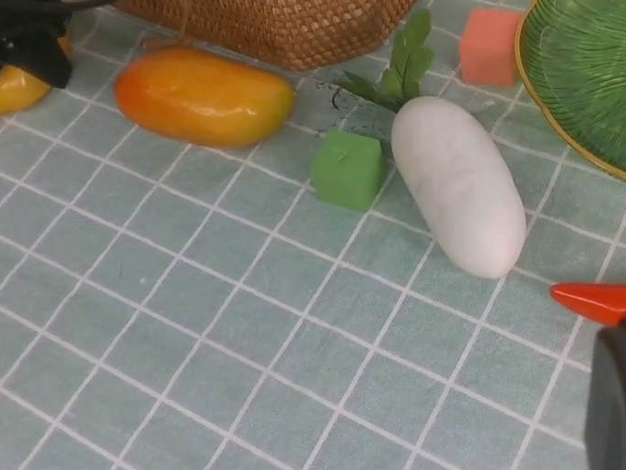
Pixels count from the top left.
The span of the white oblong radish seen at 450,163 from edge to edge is 6 centimetres.
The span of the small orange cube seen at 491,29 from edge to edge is 4 centimetres.
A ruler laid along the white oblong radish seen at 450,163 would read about 12 centimetres.
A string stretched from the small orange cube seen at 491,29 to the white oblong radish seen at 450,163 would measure 13 centimetres.
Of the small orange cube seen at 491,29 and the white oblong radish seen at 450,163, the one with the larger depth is the small orange cube.
